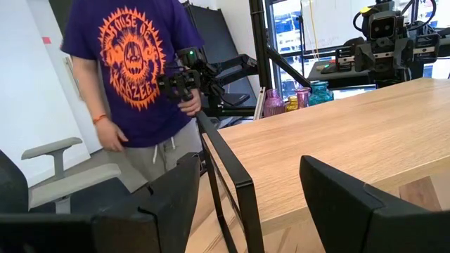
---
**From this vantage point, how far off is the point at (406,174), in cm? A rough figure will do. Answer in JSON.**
{"estimate_cm": 16}

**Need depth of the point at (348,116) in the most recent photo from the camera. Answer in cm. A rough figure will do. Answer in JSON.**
{"estimate_cm": 28}

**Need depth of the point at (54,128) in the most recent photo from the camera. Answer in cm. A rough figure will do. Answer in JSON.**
{"estimate_cm": 257}

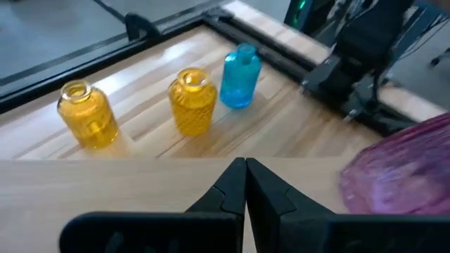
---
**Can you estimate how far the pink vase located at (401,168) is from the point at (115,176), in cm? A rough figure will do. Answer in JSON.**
{"estimate_cm": 20}

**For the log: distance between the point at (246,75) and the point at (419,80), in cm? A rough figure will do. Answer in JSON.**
{"estimate_cm": 232}

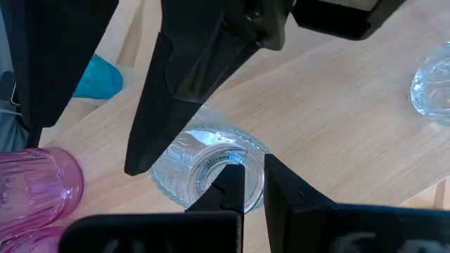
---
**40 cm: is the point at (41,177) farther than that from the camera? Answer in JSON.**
{"estimate": false}

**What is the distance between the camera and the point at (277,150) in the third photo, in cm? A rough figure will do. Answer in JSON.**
{"estimate_cm": 18}

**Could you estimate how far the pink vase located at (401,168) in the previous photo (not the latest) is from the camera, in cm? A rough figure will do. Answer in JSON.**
{"estimate_cm": 15}

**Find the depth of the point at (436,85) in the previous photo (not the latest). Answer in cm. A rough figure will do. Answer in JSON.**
{"estimate_cm": 194}

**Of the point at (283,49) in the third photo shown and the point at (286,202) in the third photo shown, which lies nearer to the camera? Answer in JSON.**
{"estimate": "point at (286,202) in the third photo shown"}

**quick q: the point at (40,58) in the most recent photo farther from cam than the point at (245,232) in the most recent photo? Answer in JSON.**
{"estimate": false}

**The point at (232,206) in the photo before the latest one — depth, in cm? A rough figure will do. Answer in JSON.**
{"estimate_cm": 6}

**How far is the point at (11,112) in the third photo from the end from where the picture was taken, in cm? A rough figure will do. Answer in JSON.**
{"estimate_cm": 222}

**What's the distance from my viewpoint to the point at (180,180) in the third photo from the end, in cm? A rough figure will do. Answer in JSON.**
{"estimate_cm": 8}

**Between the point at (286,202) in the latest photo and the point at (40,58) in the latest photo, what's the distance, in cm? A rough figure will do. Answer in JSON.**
{"estimate_cm": 11}

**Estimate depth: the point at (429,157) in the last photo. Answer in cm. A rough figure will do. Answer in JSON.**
{"estimate_cm": 16}

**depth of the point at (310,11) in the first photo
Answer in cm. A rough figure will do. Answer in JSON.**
{"estimate_cm": 313}

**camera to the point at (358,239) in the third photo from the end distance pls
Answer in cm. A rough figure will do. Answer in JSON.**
{"estimate_cm": 7}

